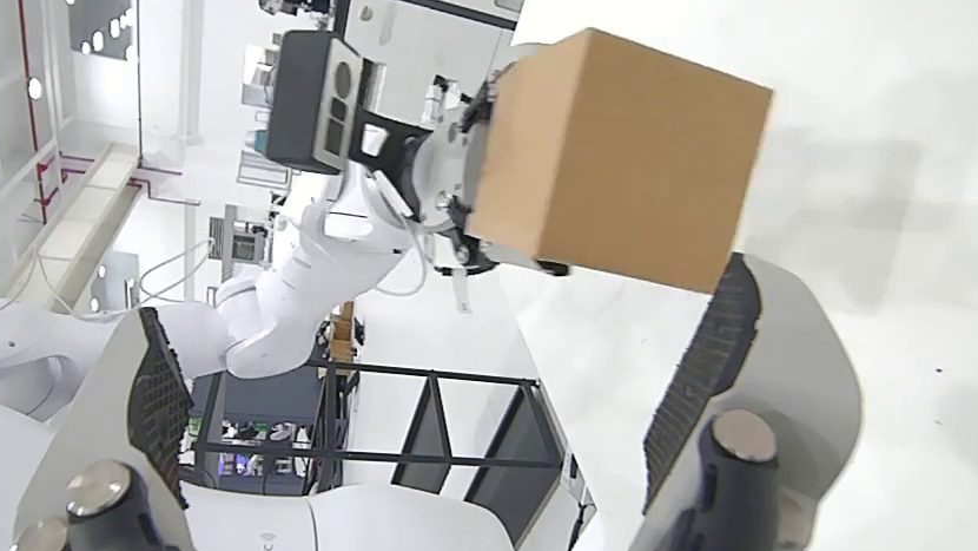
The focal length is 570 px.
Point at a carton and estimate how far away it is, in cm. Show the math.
Position in the image: (621, 161)
Edges: (587, 268), (647, 47)
Span in the image = sqrt((647 - 587)^2 + (268 - 47)^2) = 229 px
Actual span: about 8.2 cm
Depth = focal length * actual span / span in the image = 570 * 8.2 / 229 = 20.4 cm
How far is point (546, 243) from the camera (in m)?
0.21
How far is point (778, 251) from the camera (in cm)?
31.5
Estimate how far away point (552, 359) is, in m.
0.54
